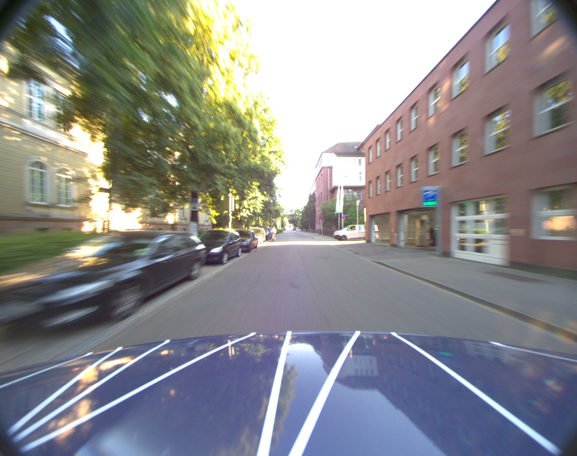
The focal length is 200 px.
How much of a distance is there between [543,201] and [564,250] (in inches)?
58.5

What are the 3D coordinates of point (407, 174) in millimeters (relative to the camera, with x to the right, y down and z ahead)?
(7194, -3410, 12425)

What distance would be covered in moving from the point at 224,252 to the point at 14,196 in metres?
17.1

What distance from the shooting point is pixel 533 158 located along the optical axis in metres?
6.05

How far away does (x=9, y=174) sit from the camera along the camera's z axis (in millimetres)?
13616

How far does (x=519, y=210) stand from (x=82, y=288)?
10976 mm

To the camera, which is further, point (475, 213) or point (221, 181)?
point (221, 181)

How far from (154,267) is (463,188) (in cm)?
1120

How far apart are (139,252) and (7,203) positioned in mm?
17177

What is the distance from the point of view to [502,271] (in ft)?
22.5

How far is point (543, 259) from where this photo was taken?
5.92 meters

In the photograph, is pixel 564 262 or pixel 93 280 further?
pixel 564 262

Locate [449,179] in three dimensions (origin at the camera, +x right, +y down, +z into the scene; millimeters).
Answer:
(7240, -2290, 9167)

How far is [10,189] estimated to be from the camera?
13646 mm

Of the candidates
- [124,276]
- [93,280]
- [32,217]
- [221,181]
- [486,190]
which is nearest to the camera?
[93,280]

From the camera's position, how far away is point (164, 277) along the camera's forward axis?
4.56 meters

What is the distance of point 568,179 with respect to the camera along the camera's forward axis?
5.29 m

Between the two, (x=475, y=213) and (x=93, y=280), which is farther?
(x=475, y=213)

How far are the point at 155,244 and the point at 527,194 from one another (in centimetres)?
1057

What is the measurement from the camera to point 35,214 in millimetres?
15003

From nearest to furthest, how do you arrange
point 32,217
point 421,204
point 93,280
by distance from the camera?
point 93,280 → point 421,204 → point 32,217

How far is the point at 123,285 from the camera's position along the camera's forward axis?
3.38m

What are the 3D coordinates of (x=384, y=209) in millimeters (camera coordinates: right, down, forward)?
(7116, -1544, 15170)
